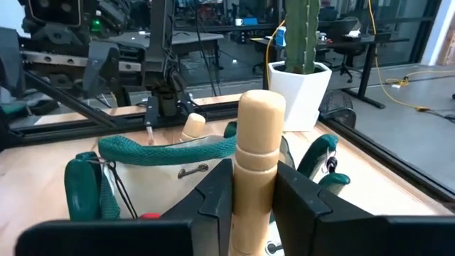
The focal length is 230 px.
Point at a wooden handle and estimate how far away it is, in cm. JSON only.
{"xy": [261, 103], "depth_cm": 7.8}
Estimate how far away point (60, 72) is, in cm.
26.6
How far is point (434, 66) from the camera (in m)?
4.256
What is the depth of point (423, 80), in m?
3.649
